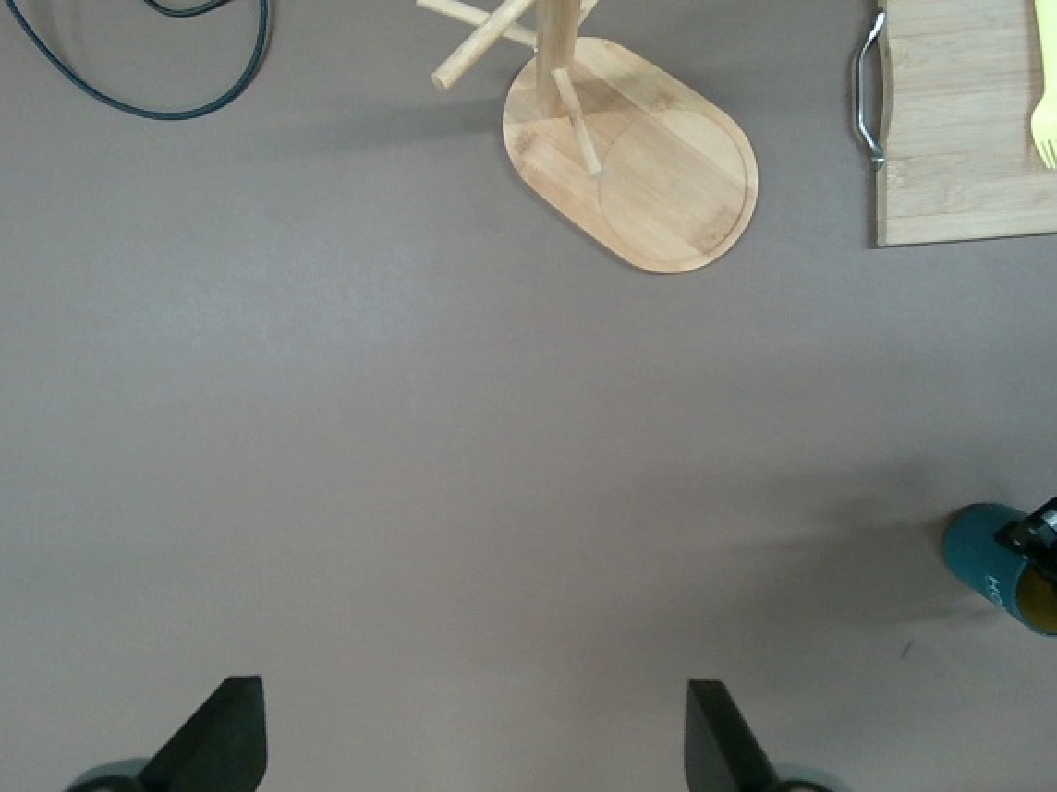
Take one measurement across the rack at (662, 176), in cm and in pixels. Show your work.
True size ≈ 13.1 cm
Opposite edges: (523, 182), (635, 54)
Size in the image = √((635 - 523)² + (182 - 54)²) = 170 px
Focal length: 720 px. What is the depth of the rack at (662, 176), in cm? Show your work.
Distance from the camera = focal length · true size / size in the image = 720 · 13.1 / 170 = 55.5 cm
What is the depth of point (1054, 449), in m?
0.615
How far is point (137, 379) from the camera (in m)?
0.625
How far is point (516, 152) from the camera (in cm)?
57.5
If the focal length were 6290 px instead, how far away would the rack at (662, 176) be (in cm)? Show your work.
Distance from the camera = focal length · true size / size in the image = 6290 · 13.1 / 170 = 484.7 cm
